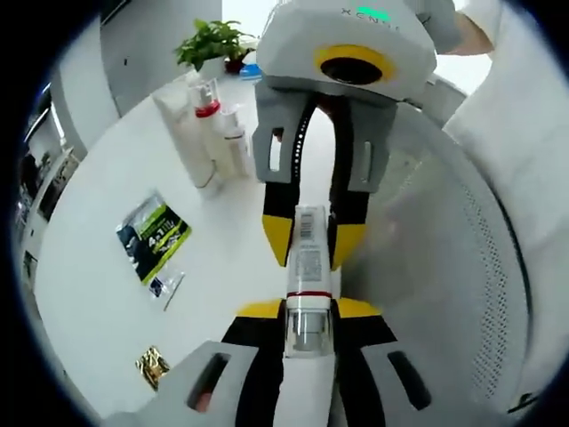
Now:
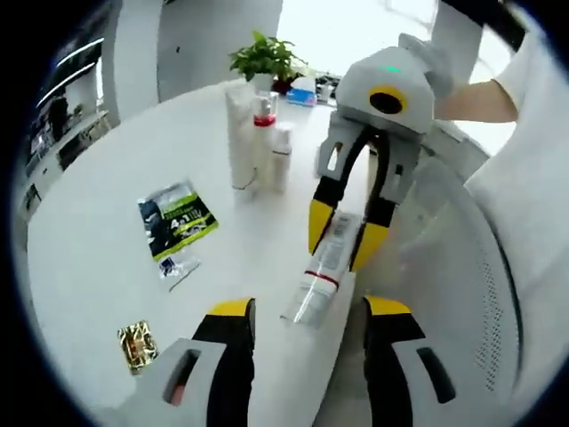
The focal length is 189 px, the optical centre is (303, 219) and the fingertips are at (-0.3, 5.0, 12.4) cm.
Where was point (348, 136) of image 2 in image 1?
[289, 115]
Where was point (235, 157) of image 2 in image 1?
[186, 158]
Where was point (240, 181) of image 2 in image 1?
[199, 180]
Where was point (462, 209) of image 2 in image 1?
[448, 162]
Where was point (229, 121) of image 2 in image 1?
[167, 123]
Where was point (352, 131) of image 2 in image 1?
[292, 106]
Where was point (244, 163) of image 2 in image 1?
[198, 159]
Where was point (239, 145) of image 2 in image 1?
[186, 144]
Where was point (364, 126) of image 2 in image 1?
[307, 95]
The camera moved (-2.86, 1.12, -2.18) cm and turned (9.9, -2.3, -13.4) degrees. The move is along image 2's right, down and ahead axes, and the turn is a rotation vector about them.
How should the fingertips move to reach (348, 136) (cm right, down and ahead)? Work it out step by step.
In image 1: (289, 115)
Lens distortion: too large to triangulate
Depth ≈ 14.7 cm
Right of the camera ≈ 3.9 cm
Down from the camera ≈ -7.1 cm
From the fingertips = (right, down, depth) - fingertips = (3.9, -7.1, 14.7) - (-0.3, 5.0, 12.4) = (4.2, -12.1, 2.3) cm
Would closing now pinch that exact spot? no
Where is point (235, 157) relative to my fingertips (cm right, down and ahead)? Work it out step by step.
In image 1: (186, 158)
Lens distortion: too large to triangulate
Depth ≈ 23.6 cm
Right of the camera ≈ -9.3 cm
Down from the camera ≈ -8.4 cm
From the fingertips = (right, down, depth) - fingertips = (-9.3, -8.4, 23.6) - (-0.3, 5.0, 12.4) = (-9.0, -13.4, 11.2) cm
Would closing now pinch that exact spot? no
